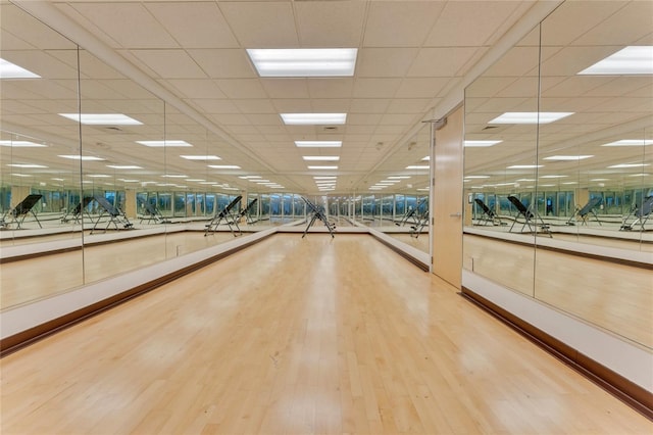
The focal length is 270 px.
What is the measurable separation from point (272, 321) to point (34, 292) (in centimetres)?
252

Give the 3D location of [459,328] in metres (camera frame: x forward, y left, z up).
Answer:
(2.52, -1.25, -1.04)

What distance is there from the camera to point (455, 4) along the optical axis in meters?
2.19

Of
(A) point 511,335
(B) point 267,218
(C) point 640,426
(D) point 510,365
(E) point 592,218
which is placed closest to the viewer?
(C) point 640,426

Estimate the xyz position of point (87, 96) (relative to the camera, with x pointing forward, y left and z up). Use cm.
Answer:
(369, 330, 167)

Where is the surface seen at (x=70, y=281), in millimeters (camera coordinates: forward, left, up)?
(2861, 2730, -681)

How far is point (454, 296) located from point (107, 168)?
22.8 feet

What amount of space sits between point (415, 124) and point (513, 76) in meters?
2.16

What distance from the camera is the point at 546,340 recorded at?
213cm

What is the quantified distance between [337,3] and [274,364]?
2836mm

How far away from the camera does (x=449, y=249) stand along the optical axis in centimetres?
405

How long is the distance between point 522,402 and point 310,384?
1214 mm

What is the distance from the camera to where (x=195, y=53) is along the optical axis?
291 cm

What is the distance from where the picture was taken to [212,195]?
8.12 metres

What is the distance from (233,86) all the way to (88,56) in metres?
1.50

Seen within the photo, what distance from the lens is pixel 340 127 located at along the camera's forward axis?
537cm

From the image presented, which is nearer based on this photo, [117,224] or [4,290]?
[4,290]

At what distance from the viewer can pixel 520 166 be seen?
482 centimetres

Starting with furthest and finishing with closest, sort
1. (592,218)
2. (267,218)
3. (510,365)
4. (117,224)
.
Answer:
(267,218)
(117,224)
(592,218)
(510,365)

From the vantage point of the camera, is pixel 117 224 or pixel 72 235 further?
pixel 117 224

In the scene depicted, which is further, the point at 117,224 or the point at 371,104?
the point at 117,224

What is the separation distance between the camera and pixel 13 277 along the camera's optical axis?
3447mm

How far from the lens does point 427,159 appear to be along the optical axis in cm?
509
